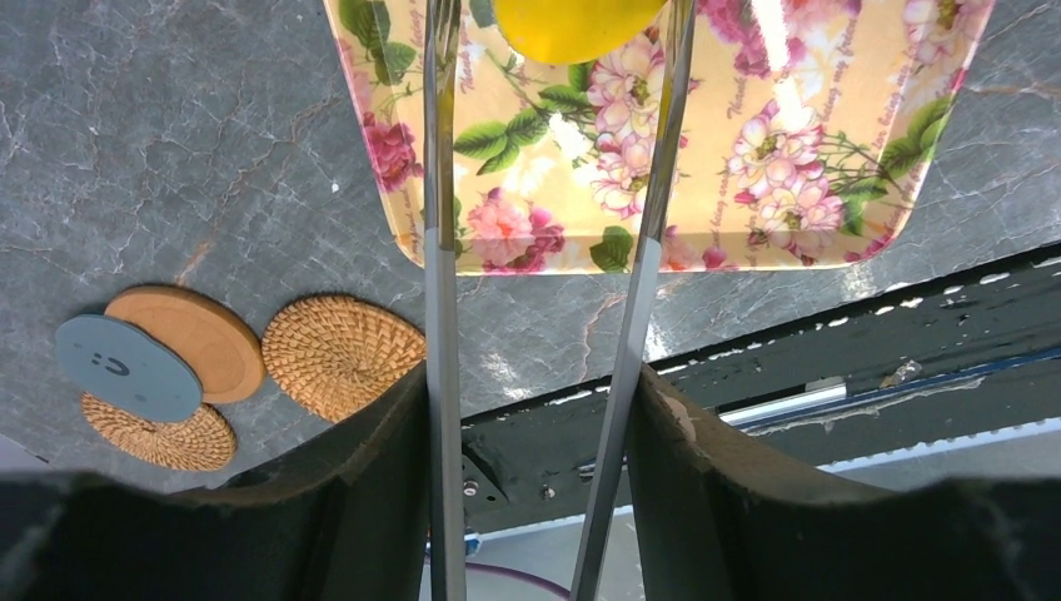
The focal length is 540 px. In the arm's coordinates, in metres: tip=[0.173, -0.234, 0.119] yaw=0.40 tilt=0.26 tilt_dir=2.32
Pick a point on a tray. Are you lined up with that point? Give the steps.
Tray: at (816, 122)
Where the gripper would land: (555, 197)
Gap right in the picture ≈ 0.099 m
Gap up in the picture ≈ 0.036 m
Picture right, in the arm's axes = (cos(yaw), sin(yaw)) = (cos(0.40), sin(0.40)) = (0.921, 0.389)
Picture up, in the arm's axes = (-sin(yaw), cos(yaw)) = (-0.389, 0.921)
Move = gap right × picture right + gap up × picture up = 0.099 × (0.921, 0.389) + 0.036 × (-0.389, 0.921) = (0.077, 0.072) m
New position = tip + move = (0.173, -0.234) + (0.077, 0.072) = (0.250, -0.162) m
Length of the move = √(0.077² + 0.072²) = 0.105 m
Lined up (within 0.02 m)? 0.105 ≥ 0.02, so no
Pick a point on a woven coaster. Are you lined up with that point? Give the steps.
Woven coaster: at (189, 445)
Where the gripper would land: (555, 197)
Gap right in the picture ≈ -0.254 m
Gap up in the picture ≈ -0.198 m
Picture right, in the arm's axes = (cos(yaw), sin(yaw)) = (cos(0.40), sin(0.40)) = (0.921, 0.389)
Picture up, in the arm's axes = (-sin(yaw), cos(yaw)) = (-0.389, 0.921)
Move = gap right × picture right + gap up × picture up = -0.254 × (0.921, 0.389) + (-0.198) × (-0.389, 0.921) = (-0.157, -0.281) m
New position = tip + move = (0.173, -0.234) + (-0.157, -0.281) = (0.016, -0.515) m
Length of the move = √((-0.157)² + (-0.281)²) = 0.322 m
Lined up (within 0.02 m)? 0.322 ≥ 0.02, so no
